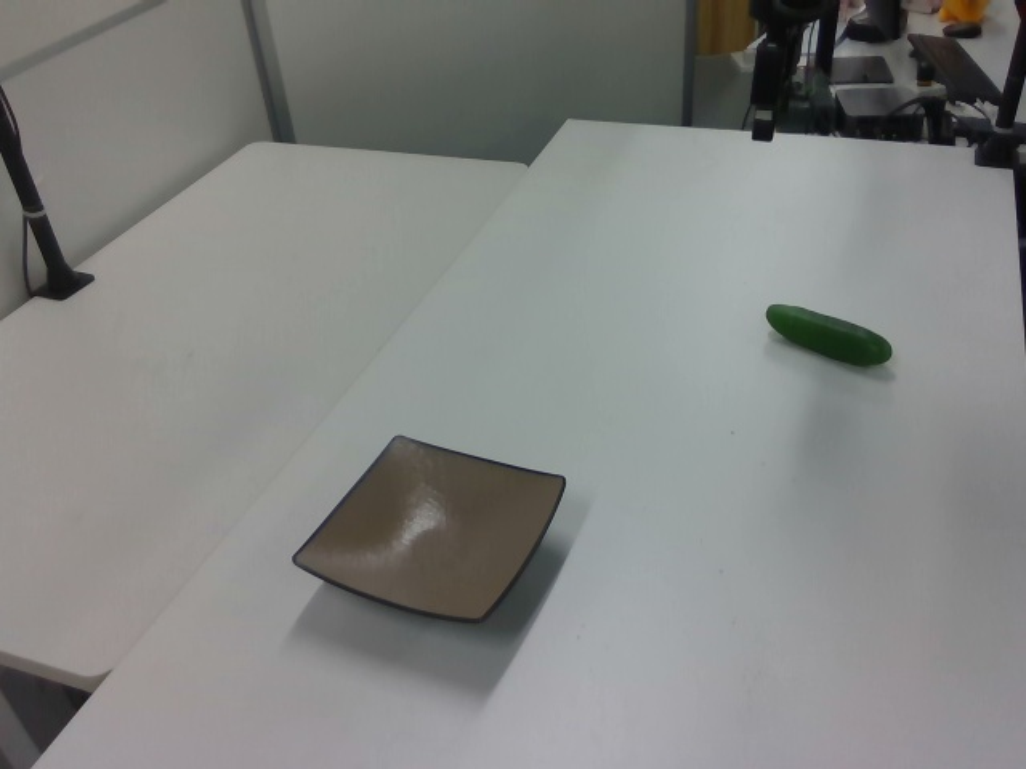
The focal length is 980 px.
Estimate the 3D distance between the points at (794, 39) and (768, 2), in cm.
6.8
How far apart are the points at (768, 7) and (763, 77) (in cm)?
6.8
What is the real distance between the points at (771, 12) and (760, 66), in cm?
5.5
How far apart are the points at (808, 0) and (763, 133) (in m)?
0.134
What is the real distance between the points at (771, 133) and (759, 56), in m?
0.089
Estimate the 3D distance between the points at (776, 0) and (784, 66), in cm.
7.0
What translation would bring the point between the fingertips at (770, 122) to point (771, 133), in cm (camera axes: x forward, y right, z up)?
-4.4, -1.0, -2.4
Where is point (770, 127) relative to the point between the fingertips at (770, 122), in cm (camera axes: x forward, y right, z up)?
-4.7, -1.2, -1.8
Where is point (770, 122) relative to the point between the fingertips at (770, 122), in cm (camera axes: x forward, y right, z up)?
-5.0, -1.3, -1.3
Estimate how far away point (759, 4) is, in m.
0.977
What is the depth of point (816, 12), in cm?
97.4
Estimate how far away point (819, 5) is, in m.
0.973
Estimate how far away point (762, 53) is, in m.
0.966
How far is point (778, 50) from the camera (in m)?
0.960
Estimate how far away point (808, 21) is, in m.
0.974
